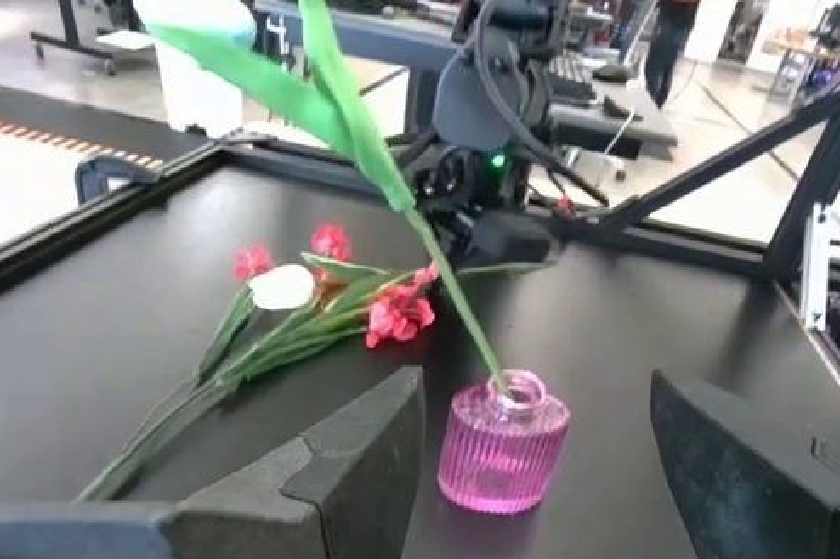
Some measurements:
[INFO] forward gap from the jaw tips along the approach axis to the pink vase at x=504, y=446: 159 millimeters
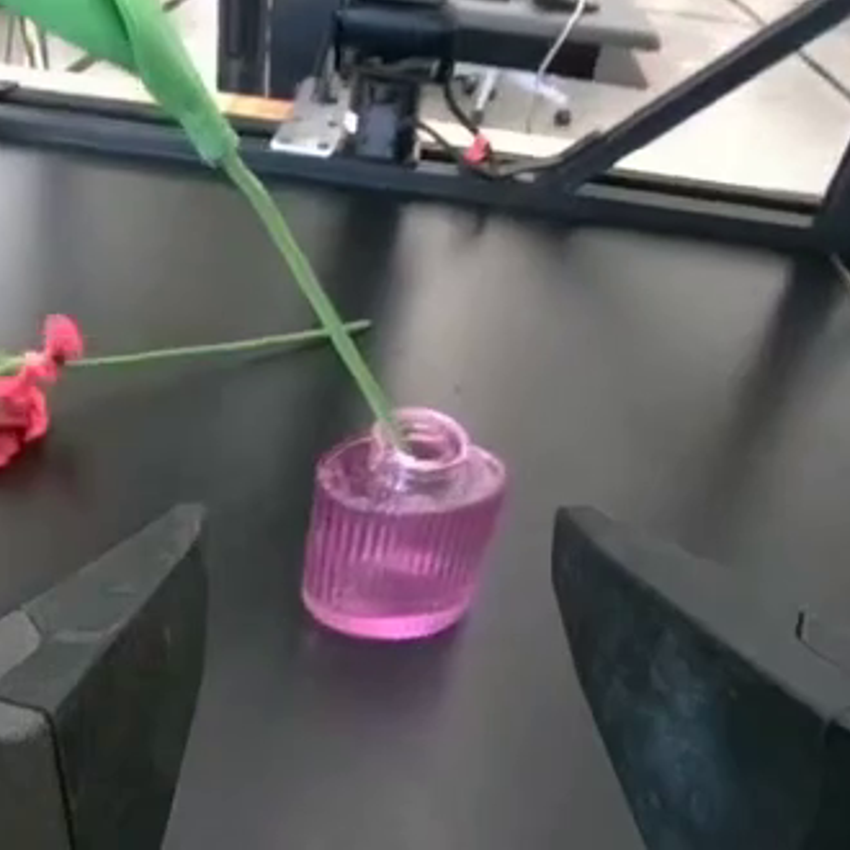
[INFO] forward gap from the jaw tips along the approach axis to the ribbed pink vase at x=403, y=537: 151 millimeters
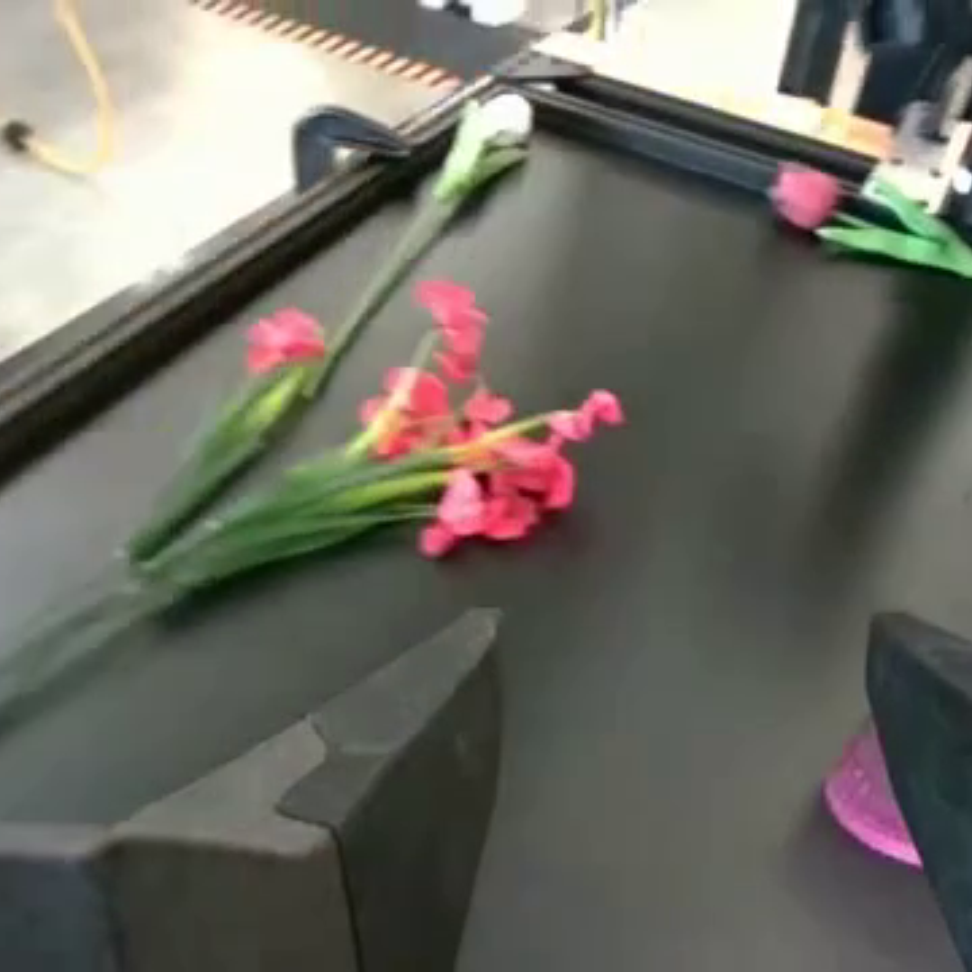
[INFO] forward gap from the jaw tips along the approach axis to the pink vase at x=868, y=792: 144 millimeters
